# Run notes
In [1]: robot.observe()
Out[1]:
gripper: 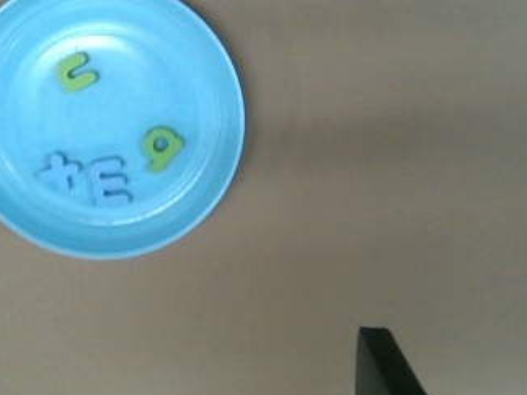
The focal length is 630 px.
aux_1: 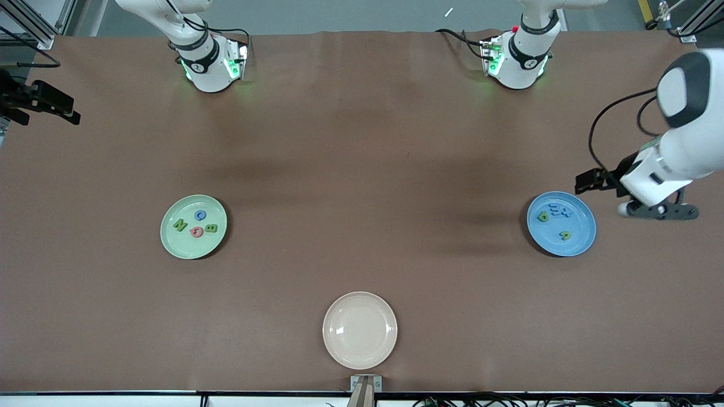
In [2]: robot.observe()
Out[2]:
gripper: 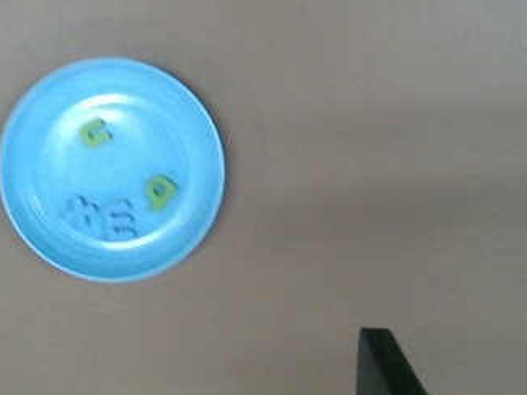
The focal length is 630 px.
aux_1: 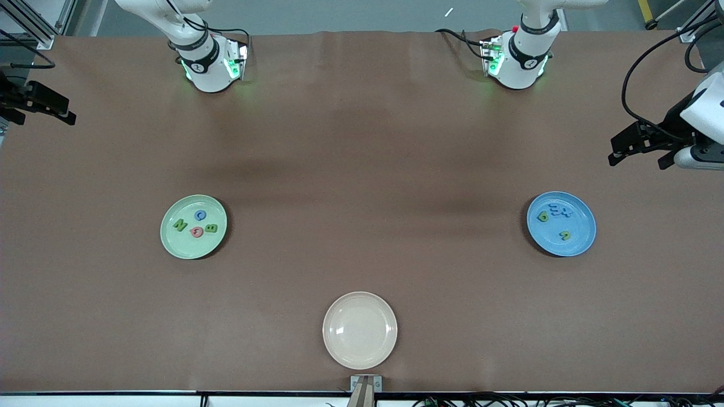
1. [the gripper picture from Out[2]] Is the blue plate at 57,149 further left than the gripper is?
yes
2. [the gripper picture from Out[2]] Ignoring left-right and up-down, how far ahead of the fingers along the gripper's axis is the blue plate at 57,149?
~414 mm
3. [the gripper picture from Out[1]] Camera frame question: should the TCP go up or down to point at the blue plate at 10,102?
up
